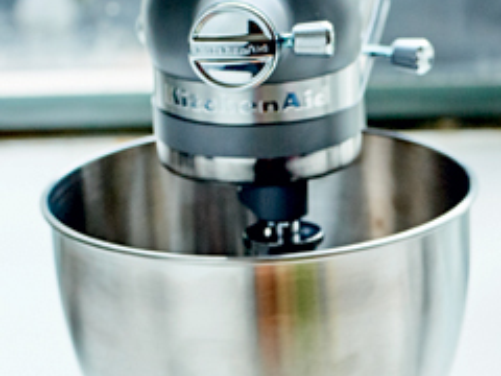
[INFO] distance from the stainless steel mixing bowl near (266,324) to the stand mixer near (272,264): 2.6 centimeters
[INFO] the stand mixer near (272,264) camera distance: 89.3 centimeters
